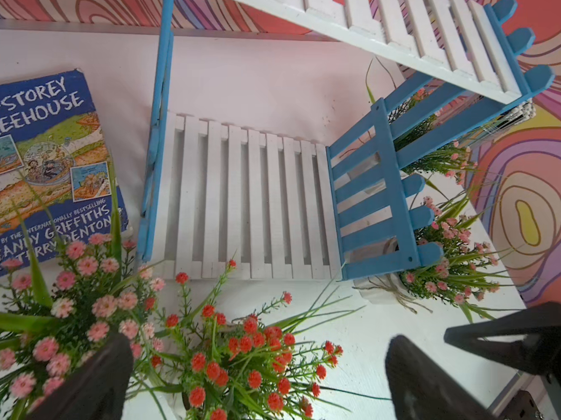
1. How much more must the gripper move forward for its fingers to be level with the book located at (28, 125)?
24.8 cm
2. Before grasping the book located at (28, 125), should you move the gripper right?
no
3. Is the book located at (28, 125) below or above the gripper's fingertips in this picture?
above
